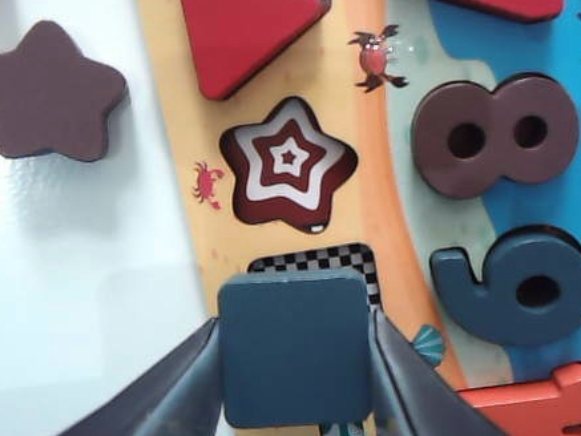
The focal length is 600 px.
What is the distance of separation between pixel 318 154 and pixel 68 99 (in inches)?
2.53

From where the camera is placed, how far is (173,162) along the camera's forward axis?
0.17 metres

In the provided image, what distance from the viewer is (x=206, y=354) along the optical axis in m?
0.10

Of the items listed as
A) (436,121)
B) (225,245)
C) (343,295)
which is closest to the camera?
(343,295)

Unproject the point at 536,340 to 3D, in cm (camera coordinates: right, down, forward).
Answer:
(6.5, 3.2, 15.5)

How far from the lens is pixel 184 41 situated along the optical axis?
0.16 meters

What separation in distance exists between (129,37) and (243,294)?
89mm

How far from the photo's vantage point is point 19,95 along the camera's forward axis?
6.02 inches

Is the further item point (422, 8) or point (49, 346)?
point (49, 346)

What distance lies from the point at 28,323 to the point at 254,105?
0.288 feet

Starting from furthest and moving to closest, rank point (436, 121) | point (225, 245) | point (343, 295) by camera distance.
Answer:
point (225, 245) > point (436, 121) > point (343, 295)

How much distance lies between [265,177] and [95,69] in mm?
50

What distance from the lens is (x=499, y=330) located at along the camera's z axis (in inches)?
6.14

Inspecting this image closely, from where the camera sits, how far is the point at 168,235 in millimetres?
171

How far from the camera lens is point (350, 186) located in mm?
160

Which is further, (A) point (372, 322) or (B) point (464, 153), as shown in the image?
(B) point (464, 153)

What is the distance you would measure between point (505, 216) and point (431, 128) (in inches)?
1.28

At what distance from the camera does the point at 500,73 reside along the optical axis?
0.494 ft

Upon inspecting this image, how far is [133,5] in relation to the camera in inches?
6.34

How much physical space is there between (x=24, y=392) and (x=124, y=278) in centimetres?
4.4

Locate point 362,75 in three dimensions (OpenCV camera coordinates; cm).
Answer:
(1.8, -3.7, 15.5)

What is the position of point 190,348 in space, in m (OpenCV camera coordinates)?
(-0.016, 0.021, 0.096)

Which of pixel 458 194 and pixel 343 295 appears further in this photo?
pixel 458 194
